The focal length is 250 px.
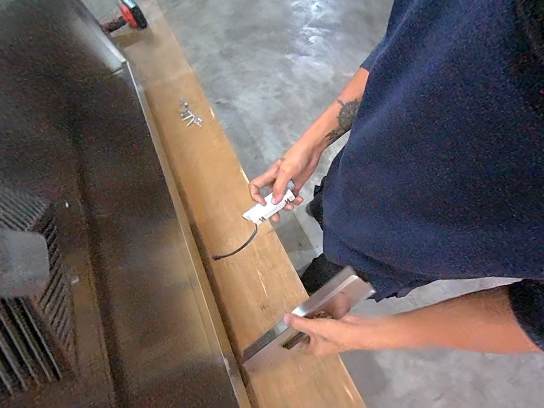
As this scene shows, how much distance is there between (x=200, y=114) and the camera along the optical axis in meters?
0.776

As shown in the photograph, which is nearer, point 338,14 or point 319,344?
point 319,344

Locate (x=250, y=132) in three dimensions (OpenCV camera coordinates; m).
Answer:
(-0.137, -0.454, 1.618)

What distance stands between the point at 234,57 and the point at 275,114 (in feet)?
1.772

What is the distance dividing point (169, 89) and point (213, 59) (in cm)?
113.3

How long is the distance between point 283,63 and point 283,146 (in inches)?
25.04

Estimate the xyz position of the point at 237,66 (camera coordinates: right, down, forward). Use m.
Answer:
(-0.234, -0.937, 1.736)

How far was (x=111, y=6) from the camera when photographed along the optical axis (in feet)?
6.732

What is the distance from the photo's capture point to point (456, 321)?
34.1 cm

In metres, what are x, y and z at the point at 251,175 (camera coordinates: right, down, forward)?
(-0.122, -0.174, 1.544)

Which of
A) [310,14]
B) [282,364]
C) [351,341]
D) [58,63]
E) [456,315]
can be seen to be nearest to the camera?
[456,315]

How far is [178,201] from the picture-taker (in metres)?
0.679

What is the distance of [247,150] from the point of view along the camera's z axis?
1.598m

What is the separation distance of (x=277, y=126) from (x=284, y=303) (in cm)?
124.8

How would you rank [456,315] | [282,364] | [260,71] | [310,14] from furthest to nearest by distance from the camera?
[310,14] > [260,71] > [282,364] > [456,315]

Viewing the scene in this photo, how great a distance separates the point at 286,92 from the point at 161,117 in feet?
3.656

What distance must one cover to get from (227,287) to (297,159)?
364 millimetres

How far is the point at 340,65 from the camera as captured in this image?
168.8 cm

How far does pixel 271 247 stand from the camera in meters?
0.651

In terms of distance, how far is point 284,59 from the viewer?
70.00 inches

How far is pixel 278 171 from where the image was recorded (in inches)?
17.85

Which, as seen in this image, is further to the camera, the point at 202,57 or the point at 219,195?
the point at 202,57

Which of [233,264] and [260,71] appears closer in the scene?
[233,264]
